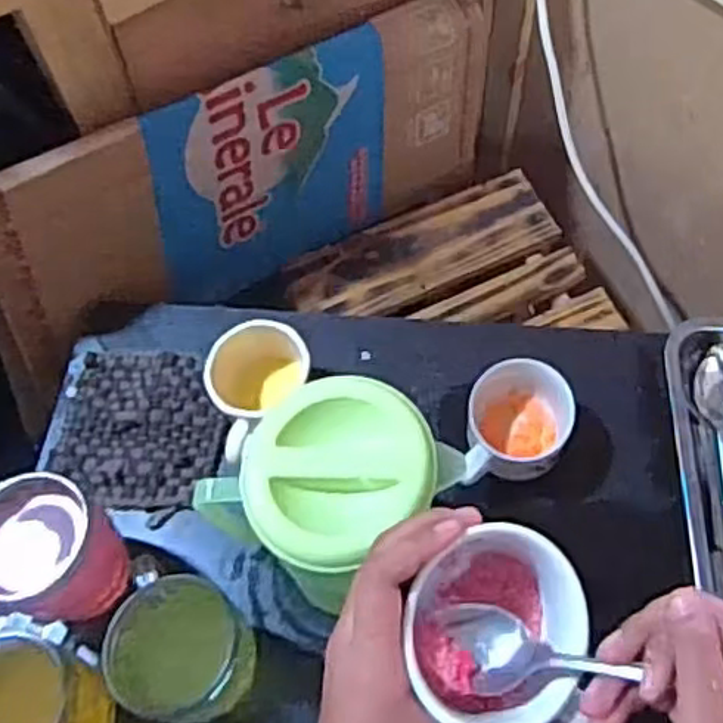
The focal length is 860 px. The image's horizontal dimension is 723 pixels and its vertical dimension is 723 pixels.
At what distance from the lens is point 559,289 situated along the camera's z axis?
3.069 feet

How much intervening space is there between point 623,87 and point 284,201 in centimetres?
39.9

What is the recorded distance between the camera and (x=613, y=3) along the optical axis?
0.830 meters

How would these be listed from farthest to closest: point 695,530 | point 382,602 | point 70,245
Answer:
1. point 70,245
2. point 695,530
3. point 382,602

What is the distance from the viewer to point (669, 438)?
2.277 ft

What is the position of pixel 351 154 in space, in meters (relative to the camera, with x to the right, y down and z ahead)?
(-0.009, -0.219, 0.885)

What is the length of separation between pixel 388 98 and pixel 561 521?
1.461ft

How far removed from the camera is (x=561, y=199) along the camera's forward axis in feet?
3.560

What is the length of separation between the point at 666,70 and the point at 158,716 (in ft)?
2.345

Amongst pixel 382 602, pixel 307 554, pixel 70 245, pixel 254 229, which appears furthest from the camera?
pixel 254 229

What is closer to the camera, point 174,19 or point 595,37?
point 174,19

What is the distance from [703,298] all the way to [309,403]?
26.11 inches

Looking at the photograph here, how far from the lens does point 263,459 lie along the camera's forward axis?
0.526m

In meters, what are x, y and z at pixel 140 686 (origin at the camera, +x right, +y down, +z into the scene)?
(-0.126, 0.188, 0.592)

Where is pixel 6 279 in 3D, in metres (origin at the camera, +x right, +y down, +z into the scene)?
(-0.273, -0.071, 0.723)

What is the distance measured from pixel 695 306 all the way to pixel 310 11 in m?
0.588

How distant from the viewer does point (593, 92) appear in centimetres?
94.0

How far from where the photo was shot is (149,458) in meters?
0.733

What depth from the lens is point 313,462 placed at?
52.4cm

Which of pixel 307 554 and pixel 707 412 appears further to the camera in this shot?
pixel 707 412

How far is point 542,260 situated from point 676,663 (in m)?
0.627

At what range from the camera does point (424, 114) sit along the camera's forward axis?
917 mm

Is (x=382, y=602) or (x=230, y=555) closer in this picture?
(x=382, y=602)
